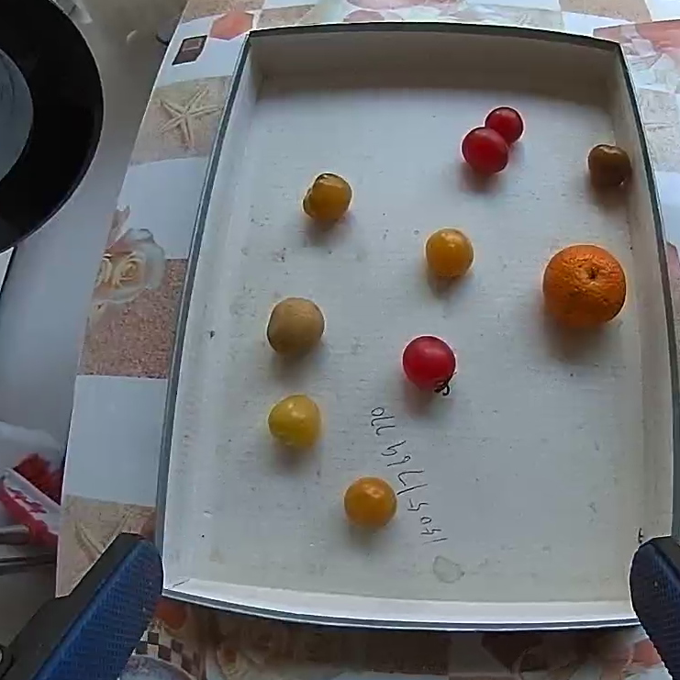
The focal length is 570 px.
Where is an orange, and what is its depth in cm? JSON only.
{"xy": [584, 286], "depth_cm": 22.6}
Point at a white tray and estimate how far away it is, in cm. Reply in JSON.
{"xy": [660, 337], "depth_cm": 22.7}
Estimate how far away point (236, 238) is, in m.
0.273
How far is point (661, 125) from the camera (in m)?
0.281
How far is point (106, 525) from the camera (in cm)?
24.5
